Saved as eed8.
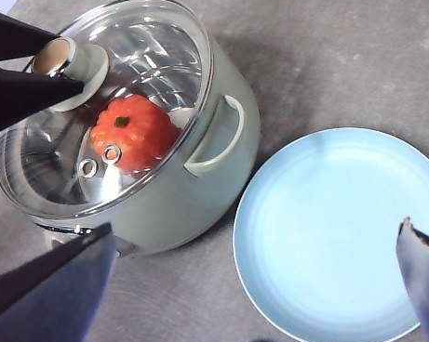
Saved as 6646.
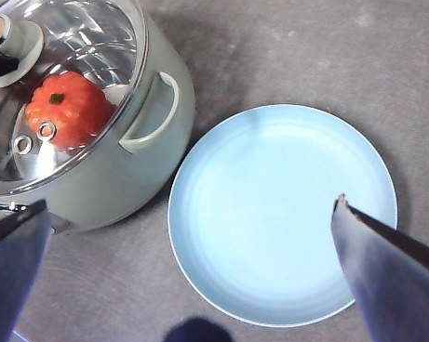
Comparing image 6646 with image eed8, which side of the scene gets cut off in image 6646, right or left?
left
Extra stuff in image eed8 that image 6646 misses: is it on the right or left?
left
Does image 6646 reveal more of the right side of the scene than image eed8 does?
yes
